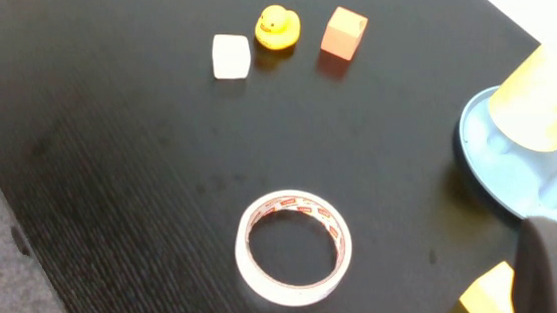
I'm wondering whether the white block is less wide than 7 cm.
yep
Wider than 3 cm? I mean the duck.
yep
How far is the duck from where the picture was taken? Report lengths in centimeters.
61.3
